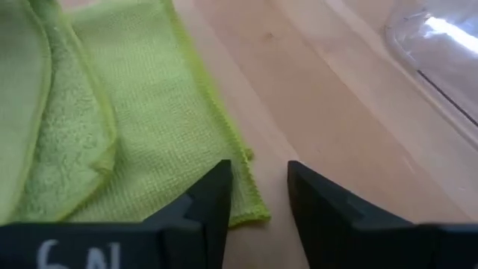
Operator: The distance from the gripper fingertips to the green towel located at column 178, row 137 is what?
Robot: approximately 4.4 cm
